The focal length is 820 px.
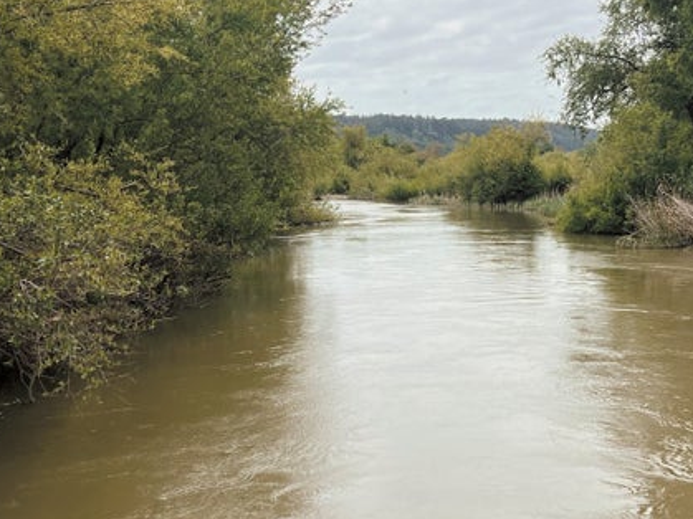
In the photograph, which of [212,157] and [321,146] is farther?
[321,146]

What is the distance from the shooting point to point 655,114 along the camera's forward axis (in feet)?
102

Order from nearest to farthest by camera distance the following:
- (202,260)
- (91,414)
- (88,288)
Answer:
(88,288)
(91,414)
(202,260)

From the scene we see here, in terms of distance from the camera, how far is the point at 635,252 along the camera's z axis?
24.4 metres

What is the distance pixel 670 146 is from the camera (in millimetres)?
29587

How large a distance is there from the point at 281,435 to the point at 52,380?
11.4 feet

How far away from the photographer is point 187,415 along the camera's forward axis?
8.30m

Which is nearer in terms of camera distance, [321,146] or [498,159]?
[321,146]

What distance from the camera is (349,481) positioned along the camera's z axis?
245 inches

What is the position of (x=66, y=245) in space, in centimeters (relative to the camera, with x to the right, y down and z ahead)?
(-203, -11, 647)

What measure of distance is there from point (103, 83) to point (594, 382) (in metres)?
7.24

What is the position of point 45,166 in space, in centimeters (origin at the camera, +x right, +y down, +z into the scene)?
(-268, -86, 794)

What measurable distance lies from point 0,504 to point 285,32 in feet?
54.0

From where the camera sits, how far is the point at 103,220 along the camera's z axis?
284 inches

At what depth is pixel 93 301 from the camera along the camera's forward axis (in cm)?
864

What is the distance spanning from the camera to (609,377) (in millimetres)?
8963

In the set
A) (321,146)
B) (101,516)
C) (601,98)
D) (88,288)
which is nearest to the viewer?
(101,516)

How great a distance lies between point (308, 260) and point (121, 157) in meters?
12.6

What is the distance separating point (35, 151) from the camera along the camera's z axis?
314 inches

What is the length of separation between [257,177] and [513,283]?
5.73 metres

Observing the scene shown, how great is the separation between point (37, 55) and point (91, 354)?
3354mm

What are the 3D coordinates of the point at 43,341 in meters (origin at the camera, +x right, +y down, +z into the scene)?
(-2.37, 0.64, 7.05)

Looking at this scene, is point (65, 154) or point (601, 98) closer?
point (65, 154)
